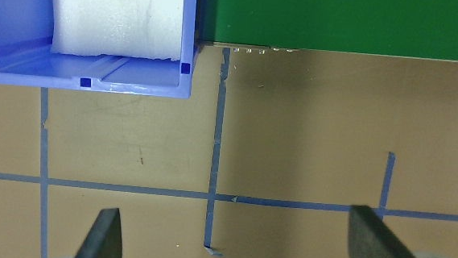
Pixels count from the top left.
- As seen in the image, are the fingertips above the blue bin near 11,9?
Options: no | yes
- no
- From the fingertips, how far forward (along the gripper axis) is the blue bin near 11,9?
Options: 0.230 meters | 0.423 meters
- 0.230 meters
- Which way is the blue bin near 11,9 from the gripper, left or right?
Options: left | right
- left
